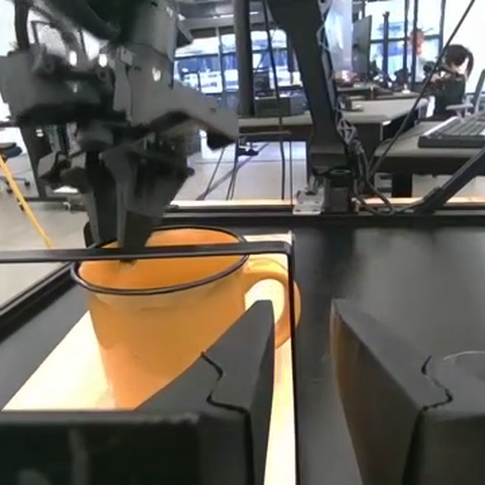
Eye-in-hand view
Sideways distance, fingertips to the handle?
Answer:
left by 1.2 centimetres
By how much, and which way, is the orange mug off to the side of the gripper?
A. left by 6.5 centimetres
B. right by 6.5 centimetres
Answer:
A. left by 6.5 centimetres
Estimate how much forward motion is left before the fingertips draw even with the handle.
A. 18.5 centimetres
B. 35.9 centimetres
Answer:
A. 18.5 centimetres
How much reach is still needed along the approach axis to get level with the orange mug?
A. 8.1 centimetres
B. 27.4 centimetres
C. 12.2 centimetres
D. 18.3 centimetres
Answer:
C. 12.2 centimetres
